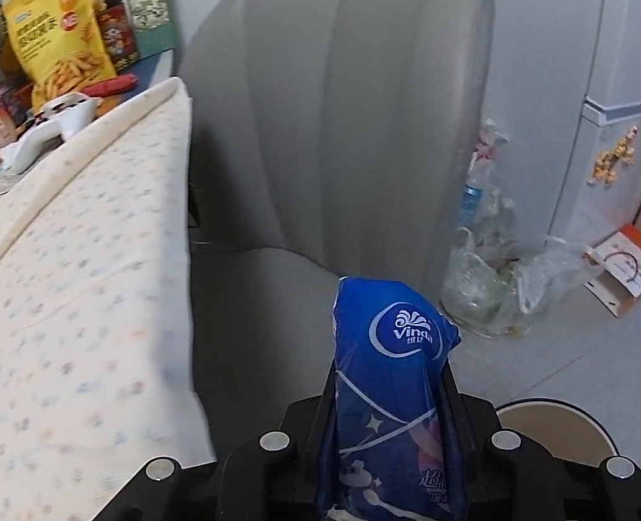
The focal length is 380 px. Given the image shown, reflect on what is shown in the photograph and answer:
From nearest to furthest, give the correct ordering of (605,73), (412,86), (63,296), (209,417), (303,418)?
(303,418)
(63,296)
(412,86)
(209,417)
(605,73)

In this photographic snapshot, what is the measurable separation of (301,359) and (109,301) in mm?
325

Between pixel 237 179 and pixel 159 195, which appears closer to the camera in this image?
pixel 159 195

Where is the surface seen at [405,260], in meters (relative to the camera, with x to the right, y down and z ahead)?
(0.081, -0.001, 0.363)

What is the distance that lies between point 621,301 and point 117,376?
1181mm

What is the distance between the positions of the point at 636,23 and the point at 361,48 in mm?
580

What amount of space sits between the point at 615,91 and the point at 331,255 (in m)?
0.652

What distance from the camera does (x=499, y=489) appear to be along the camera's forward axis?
5.9cm

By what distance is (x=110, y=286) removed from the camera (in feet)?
0.709

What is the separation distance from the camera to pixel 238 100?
0.515 m

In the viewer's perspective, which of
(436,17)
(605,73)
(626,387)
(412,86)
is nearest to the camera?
(436,17)

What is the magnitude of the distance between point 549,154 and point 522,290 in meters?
0.340

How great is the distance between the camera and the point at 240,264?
633 mm

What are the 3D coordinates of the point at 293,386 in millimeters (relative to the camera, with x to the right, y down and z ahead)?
(-38, 159, 473)

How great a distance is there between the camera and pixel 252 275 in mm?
612

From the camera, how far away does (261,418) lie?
45.0 cm

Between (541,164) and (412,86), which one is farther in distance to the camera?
(541,164)

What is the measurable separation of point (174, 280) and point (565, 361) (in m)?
0.964

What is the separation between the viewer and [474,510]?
58 mm

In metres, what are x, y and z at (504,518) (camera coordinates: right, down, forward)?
(0.034, 0.052, 0.057)

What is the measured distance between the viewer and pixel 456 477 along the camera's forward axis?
0.223 ft

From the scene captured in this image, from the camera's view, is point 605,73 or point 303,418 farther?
point 605,73

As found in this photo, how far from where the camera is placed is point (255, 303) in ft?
1.885
